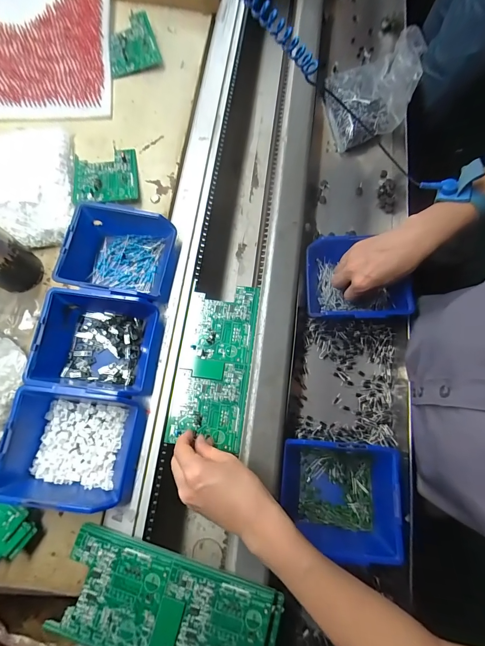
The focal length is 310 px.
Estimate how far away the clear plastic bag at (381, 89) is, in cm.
52.8
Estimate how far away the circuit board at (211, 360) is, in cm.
41.7
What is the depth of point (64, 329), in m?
0.361
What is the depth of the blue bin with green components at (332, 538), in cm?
38.1
